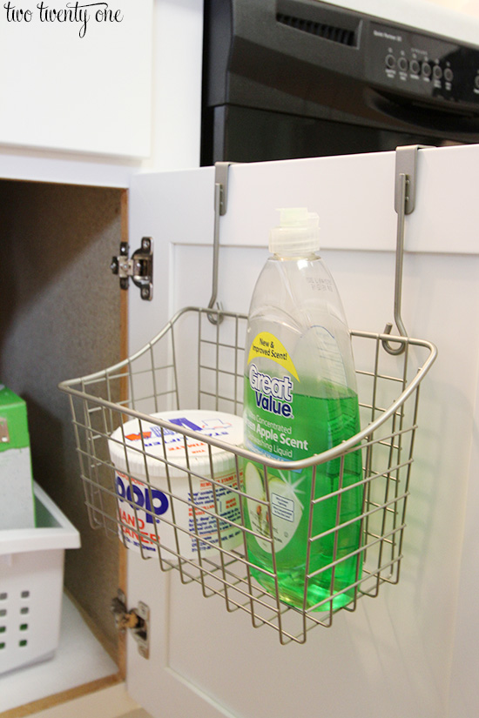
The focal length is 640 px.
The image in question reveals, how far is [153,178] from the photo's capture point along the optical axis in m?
0.71

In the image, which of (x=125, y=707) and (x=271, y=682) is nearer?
(x=271, y=682)

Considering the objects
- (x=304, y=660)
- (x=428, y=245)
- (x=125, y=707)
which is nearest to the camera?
(x=428, y=245)

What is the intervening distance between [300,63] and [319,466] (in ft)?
1.67

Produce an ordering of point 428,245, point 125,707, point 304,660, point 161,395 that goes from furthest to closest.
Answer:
1. point 125,707
2. point 161,395
3. point 304,660
4. point 428,245

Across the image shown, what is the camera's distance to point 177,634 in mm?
768

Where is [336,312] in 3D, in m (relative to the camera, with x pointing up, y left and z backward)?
(0.03, -0.07, -0.47)

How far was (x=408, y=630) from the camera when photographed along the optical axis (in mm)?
510

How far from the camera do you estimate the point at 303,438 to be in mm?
442

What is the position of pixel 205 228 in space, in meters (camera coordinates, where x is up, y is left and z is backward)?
(0.13, 0.03, -0.66)

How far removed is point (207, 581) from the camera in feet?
2.30

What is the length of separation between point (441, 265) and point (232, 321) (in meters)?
0.24

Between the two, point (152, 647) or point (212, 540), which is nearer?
point (212, 540)

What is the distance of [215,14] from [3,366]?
88cm

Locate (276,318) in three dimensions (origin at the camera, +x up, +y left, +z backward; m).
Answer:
(0.03, -0.03, -0.47)

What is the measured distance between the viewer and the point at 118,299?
83cm

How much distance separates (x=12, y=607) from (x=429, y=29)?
3.11ft

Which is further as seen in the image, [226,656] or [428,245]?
[226,656]

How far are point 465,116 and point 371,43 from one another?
0.63 feet

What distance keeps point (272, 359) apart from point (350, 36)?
19.7 inches

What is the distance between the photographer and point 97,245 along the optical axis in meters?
0.88

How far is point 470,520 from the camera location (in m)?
0.46

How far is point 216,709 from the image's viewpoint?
716 millimetres
